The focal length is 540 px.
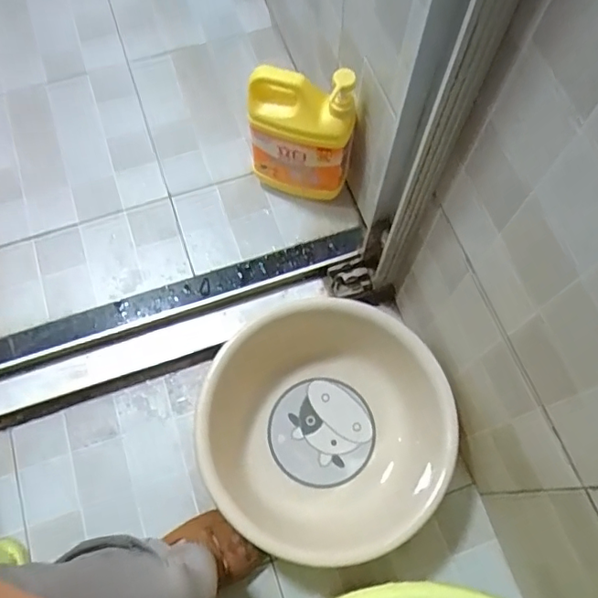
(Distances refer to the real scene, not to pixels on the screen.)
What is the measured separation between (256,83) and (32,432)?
23.11 inches

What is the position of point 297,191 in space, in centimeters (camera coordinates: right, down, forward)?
(-0.2, -17.1, 85.4)

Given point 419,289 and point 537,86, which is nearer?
point 537,86

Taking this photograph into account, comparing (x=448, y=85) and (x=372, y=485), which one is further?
(x=372, y=485)

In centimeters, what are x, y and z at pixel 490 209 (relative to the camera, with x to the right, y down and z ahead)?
(17.3, -8.1, 48.5)

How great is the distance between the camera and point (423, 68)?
0.474m

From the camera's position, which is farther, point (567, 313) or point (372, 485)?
point (372, 485)

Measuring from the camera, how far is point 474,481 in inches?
28.50

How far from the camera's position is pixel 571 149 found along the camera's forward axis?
0.367 m

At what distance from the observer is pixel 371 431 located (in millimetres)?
759

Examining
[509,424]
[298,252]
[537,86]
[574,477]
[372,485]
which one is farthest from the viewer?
[298,252]

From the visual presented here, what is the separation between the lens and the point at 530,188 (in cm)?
42.2

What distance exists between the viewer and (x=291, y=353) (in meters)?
0.746

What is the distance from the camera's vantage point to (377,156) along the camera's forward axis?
2.525 feet

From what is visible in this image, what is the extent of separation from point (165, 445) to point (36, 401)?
7.55 inches

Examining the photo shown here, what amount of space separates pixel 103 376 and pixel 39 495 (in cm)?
18.1

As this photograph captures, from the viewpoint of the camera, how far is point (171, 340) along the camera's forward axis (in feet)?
2.569

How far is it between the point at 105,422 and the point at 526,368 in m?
0.575

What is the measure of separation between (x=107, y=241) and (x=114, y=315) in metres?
0.129

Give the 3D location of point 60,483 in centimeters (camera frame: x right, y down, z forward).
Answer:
(-33.2, 25.7, 74.5)

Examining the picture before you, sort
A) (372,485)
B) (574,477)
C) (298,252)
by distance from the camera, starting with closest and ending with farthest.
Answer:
(574,477) < (372,485) < (298,252)

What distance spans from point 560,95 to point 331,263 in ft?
1.541

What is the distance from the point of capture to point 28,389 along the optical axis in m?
0.757
